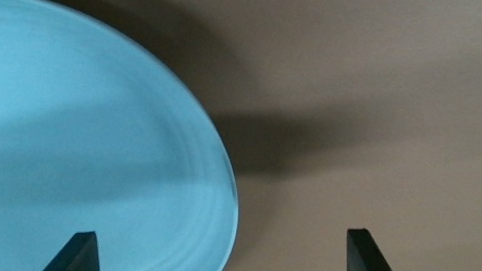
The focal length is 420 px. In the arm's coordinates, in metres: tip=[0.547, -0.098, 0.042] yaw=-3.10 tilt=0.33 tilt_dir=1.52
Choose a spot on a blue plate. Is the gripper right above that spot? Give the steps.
Blue plate: pixel (47, 130)
Spot straight below the gripper: (230, 176)
Offset right in the image ≈ -0.088 m
Offset up in the image ≈ 0.018 m
Image right, in the arm's axes = (cos(yaw), sin(yaw)) = (cos(-3.10), sin(-3.10)) = (-0.999, -0.042)
Image up, in the arm's axes = (-sin(yaw), cos(yaw)) = (0.042, -0.999)
Move = offset right × image right + offset up × image up = -0.088 × (-0.999, -0.042) + 0.018 × (0.042, -0.999) = (0.089, -0.014) m
New position = tip + move = (0.547, -0.098) + (0.089, -0.014) = (0.636, -0.112) m
Distance to move = √(0.089² + (-0.014)²) = 0.090 m
Lined up (within 0.02 m)? 0.090 ≥ 0.02, so no
